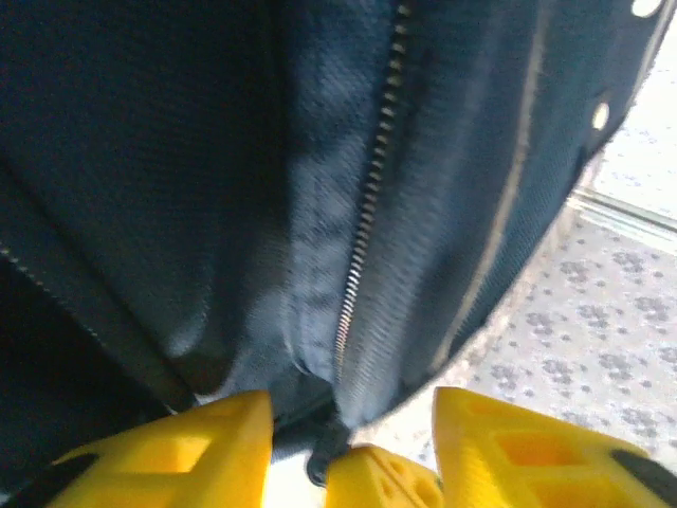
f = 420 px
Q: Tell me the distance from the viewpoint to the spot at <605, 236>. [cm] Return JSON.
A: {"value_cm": 74.9}
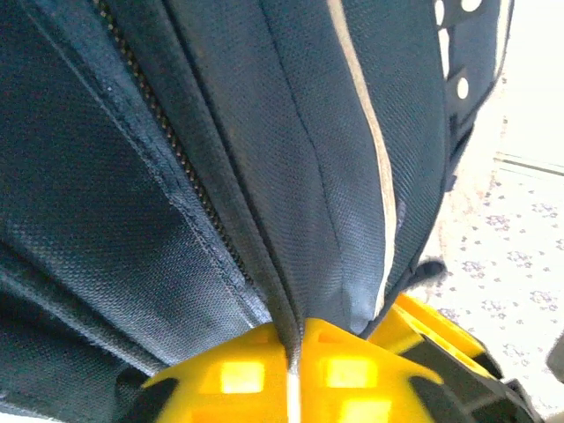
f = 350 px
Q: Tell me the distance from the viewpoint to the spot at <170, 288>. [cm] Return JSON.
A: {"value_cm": 9.6}
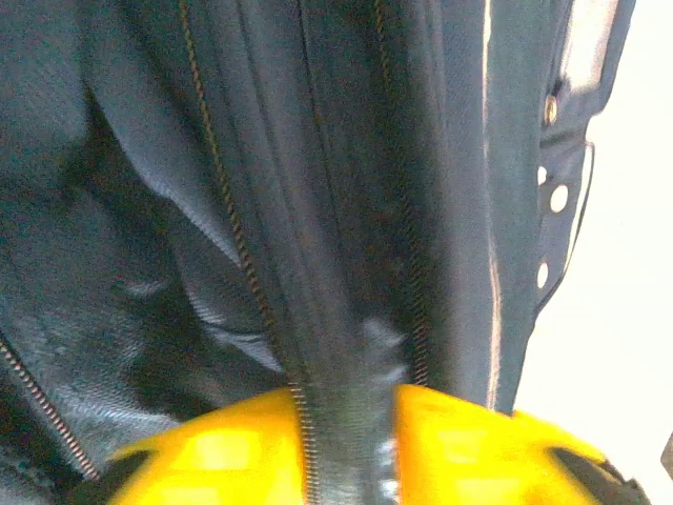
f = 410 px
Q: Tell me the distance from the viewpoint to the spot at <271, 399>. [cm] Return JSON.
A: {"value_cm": 8.2}
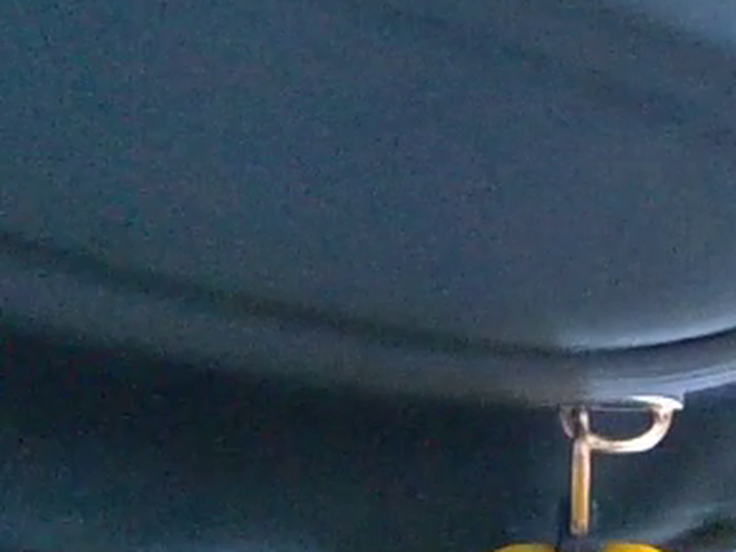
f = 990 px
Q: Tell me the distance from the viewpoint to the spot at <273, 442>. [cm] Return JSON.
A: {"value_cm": 8.8}
